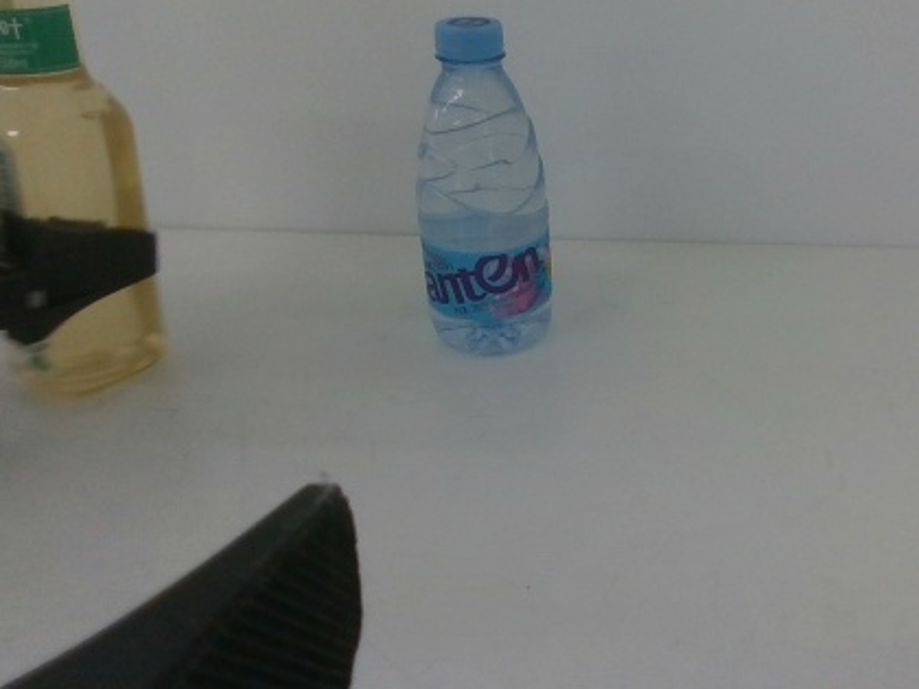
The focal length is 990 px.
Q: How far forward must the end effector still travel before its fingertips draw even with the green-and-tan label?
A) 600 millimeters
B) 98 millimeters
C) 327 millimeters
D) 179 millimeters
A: C) 327 millimeters
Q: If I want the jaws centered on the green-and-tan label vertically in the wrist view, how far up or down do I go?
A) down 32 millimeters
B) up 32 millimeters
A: B) up 32 millimeters
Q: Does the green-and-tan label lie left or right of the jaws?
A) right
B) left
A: B) left
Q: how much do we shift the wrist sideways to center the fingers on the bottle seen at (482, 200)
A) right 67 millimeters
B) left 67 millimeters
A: B) left 67 millimeters
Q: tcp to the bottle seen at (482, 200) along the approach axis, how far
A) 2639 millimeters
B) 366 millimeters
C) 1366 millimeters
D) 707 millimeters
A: B) 366 millimeters
